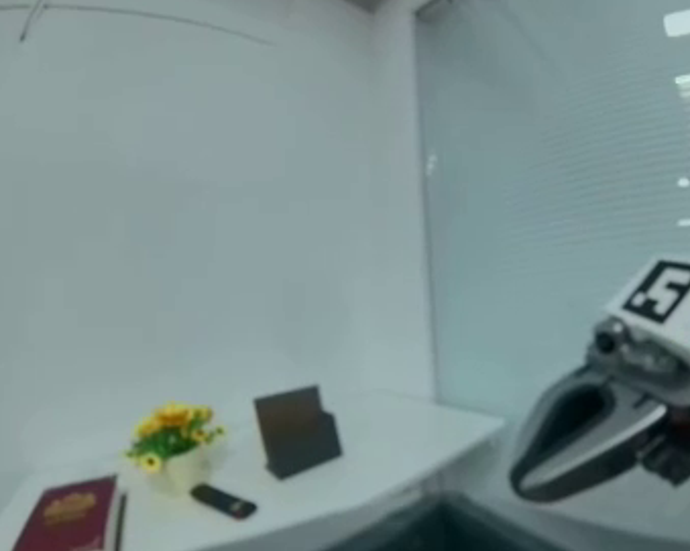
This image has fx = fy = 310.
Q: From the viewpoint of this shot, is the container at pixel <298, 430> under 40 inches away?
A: yes
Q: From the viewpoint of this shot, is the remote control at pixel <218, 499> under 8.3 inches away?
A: no
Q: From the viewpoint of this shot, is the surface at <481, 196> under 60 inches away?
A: yes
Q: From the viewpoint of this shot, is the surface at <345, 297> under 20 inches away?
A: no
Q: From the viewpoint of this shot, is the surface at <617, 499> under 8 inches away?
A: no
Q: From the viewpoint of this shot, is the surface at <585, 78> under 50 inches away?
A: yes
